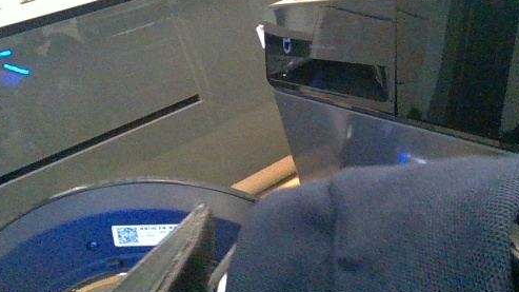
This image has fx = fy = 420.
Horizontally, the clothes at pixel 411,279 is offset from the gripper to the right.
